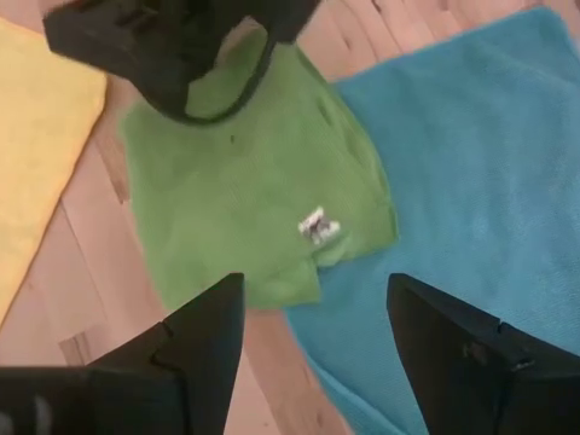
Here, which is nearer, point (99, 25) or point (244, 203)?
point (99, 25)

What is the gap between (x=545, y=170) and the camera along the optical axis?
0.981ft

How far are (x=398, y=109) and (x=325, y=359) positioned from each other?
0.198 metres

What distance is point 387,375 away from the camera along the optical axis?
0.937ft

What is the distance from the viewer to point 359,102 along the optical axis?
1.018 feet

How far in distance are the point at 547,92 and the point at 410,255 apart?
0.166 meters

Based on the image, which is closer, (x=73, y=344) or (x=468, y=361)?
(x=468, y=361)

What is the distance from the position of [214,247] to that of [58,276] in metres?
0.133

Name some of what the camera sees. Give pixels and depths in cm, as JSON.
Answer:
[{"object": "teal towel", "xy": [496, 181], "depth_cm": 29.9}]

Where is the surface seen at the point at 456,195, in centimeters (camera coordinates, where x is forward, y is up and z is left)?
(29.9, 1.7, -12.5)

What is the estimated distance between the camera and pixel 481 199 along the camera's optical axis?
0.298 meters

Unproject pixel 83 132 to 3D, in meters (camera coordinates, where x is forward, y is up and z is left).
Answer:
(0.312, 0.069, 0.167)

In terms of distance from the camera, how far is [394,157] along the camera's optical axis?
0.998 feet

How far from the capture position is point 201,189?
28.6cm

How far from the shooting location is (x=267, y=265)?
11.04 inches

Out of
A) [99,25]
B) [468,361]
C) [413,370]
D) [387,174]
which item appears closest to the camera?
[468,361]

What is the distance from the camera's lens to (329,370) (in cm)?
28.7

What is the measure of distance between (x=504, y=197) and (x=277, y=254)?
0.176m
